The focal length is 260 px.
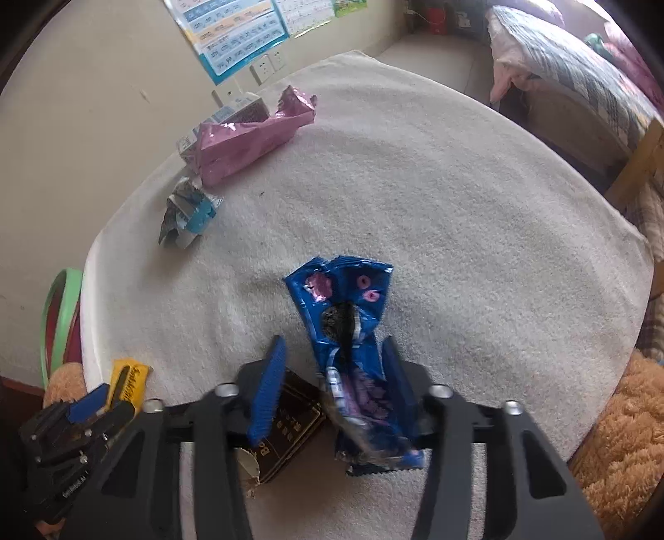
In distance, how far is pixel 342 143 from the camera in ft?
0.701

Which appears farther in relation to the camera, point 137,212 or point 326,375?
point 137,212

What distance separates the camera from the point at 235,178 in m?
0.230

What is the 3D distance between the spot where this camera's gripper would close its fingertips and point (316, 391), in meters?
0.026

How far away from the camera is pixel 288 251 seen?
7.20 inches

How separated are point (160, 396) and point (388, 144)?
0.297 meters

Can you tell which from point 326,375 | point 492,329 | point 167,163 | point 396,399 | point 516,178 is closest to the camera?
point 396,399

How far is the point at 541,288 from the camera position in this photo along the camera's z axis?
130mm

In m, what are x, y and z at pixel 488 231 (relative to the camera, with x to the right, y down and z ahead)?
(0.110, -0.034, 0.153)

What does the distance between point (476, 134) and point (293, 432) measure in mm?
280

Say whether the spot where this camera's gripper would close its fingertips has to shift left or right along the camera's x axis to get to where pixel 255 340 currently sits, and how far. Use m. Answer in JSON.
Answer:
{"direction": "left", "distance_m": 0.053}

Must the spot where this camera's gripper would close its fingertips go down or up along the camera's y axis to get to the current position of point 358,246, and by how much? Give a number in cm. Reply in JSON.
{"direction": "up", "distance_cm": 5.9}

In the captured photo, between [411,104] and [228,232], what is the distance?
23.1 centimetres

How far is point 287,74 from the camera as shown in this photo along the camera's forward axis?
735mm

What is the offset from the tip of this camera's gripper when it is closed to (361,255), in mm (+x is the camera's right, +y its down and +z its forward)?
(18, -53, 39)

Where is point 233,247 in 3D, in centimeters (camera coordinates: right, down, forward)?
(-8.1, -2.6, 19.7)

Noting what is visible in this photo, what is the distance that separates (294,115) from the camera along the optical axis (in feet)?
0.701

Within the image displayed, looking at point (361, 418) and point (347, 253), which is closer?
point (361, 418)

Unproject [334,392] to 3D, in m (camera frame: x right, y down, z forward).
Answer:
(0.001, 0.047, 0.100)

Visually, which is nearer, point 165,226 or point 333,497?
point 333,497

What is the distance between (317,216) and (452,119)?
0.577ft

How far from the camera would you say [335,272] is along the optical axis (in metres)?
0.118

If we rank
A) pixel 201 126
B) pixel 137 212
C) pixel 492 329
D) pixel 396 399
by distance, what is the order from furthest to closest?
1. pixel 137 212
2. pixel 201 126
3. pixel 492 329
4. pixel 396 399

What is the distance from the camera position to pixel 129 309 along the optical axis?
20.7 centimetres

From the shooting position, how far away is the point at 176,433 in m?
0.061

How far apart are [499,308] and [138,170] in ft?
2.473

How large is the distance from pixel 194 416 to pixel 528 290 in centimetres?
19.2
